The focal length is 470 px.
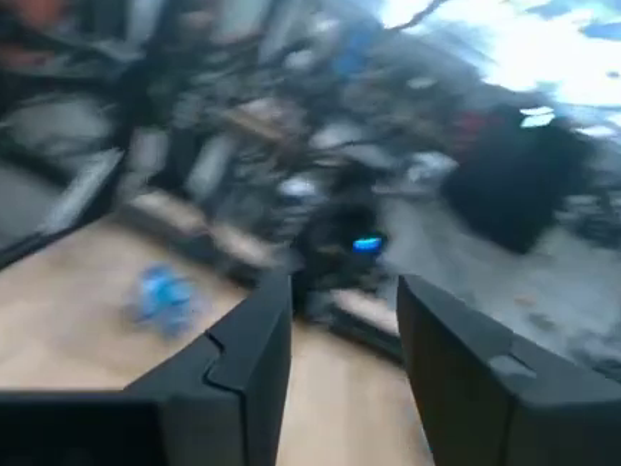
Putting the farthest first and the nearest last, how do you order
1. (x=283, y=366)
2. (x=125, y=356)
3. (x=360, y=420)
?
1. (x=360, y=420)
2. (x=125, y=356)
3. (x=283, y=366)

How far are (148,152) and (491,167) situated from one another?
349.3cm

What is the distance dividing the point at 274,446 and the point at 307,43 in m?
3.072

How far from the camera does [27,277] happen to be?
56.8 cm

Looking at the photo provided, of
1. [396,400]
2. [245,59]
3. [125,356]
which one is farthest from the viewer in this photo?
[245,59]

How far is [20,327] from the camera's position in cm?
49.6

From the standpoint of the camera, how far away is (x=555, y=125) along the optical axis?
11.796 feet

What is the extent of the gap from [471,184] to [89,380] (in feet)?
12.159

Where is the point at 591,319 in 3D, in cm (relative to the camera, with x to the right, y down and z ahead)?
(223.6, 68.4, 371.1)

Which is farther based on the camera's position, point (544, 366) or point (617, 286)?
point (617, 286)

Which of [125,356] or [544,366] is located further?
[125,356]

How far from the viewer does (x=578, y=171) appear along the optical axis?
142.40 inches

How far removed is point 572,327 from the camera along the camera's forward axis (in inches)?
147.39

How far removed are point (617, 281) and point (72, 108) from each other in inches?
160.33

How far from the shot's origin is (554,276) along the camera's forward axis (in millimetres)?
3773

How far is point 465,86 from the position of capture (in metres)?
3.699

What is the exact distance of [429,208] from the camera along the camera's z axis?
12.640ft

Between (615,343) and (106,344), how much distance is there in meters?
4.110

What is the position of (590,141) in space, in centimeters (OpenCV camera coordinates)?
(216.0, -71.0, 356.9)

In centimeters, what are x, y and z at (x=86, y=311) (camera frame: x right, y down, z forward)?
(-27.3, 9.6, 56.3)

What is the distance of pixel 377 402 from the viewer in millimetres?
675

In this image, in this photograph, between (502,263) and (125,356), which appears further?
(502,263)

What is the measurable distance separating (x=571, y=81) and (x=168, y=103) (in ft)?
12.127
